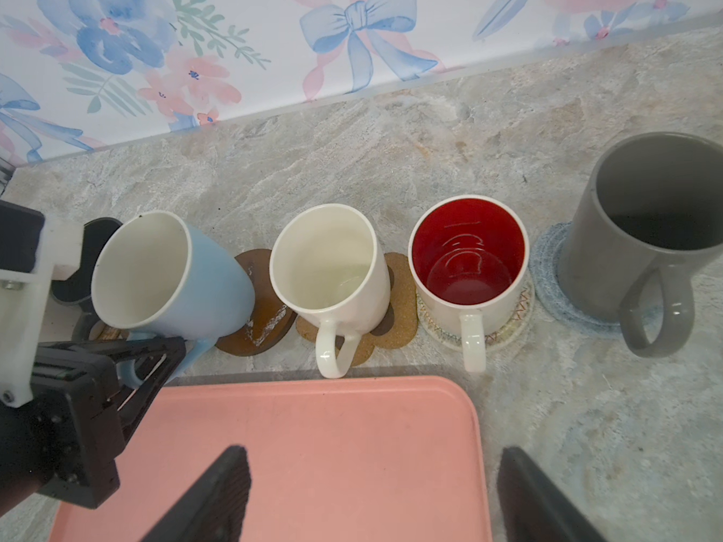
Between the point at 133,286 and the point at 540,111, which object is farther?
the point at 540,111

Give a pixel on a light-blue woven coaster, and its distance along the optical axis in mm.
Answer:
(549, 273), 320 mm

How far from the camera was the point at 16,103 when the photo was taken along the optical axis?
1.830 feet

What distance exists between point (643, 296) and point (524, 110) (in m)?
0.256

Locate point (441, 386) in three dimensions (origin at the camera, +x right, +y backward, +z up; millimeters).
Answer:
(68, -307, -91)

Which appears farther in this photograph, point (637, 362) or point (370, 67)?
point (370, 67)

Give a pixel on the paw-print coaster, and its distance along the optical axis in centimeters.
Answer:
[400,295], 35.5 centimeters

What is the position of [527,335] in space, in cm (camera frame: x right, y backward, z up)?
(14.4, -31.0, -5.2)

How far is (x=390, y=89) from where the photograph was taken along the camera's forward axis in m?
0.487

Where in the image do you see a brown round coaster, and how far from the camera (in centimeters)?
(258, 318), 38.3 centimeters

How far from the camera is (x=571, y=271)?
10.94 inches

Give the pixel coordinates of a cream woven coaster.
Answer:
(513, 323)

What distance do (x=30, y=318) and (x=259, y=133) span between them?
0.390m

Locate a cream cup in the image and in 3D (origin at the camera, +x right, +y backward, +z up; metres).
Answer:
(330,267), at (-0.028, -0.326, 0.003)

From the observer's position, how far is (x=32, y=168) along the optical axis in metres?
0.625

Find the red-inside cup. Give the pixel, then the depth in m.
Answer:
(468, 256), 0.319 m

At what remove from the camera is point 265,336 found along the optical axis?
37.1 cm

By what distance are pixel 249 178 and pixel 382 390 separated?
0.318 metres

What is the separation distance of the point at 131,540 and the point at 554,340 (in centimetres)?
40.0

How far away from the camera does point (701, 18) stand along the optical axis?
403 mm

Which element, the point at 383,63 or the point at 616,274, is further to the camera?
the point at 383,63

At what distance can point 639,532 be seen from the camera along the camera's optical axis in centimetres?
24.1

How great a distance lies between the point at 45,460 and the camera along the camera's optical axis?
19.4 centimetres
